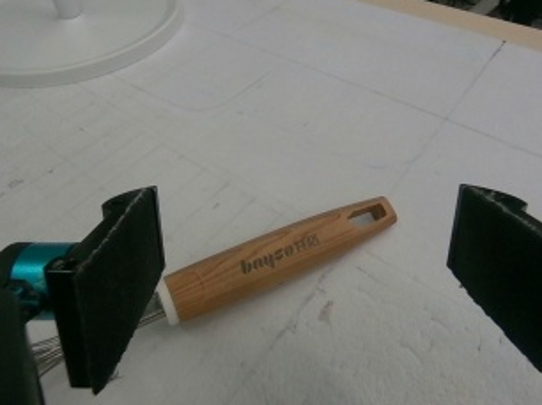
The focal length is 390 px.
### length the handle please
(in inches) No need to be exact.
5 inches

